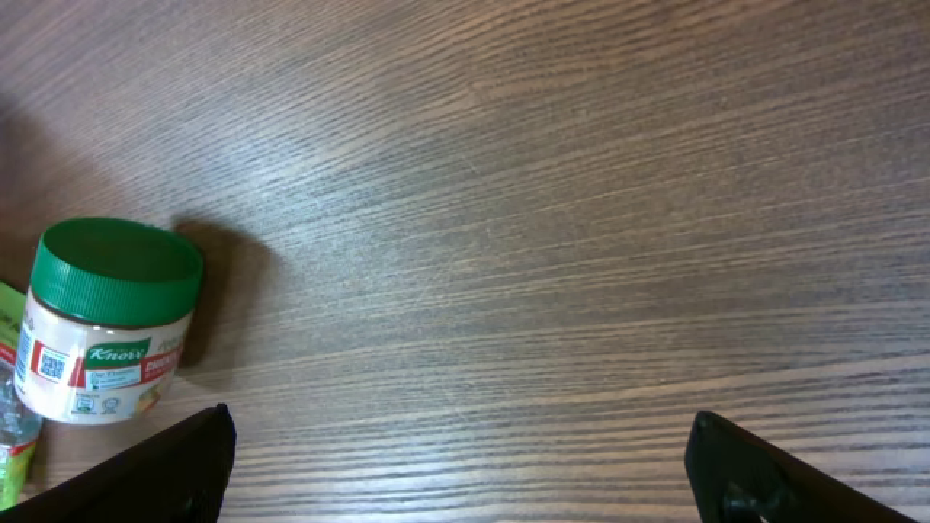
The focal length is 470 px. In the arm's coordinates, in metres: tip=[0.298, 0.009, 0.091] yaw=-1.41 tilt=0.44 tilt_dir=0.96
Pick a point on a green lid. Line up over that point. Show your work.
Green lid: pixel (118, 270)
Where the gripper would land: (543, 316)
Offset right in the image: about -0.177 m
Offset up in the image: about 0.016 m
Image right, in the arm's axes = (cos(yaw), sin(yaw)) = (cos(-1.41), sin(-1.41)) = (0.160, -0.987)
Image up, in the arm's axes = (-sin(yaw), cos(yaw)) = (0.987, 0.160)
Move = offset right * image right + offset up * image up = -0.177 * (0.160, -0.987) + 0.016 * (0.987, 0.160) = (-0.013, 0.177) m
New position = tip + move = (0.298, 0.009) + (-0.013, 0.177) = (0.285, 0.186) m
Distance to move = sqrt((-0.013)^2 + 0.177^2) = 0.177 m
Lined up before moving (within 0.02 m)? 0.177 >= 0.02, so no
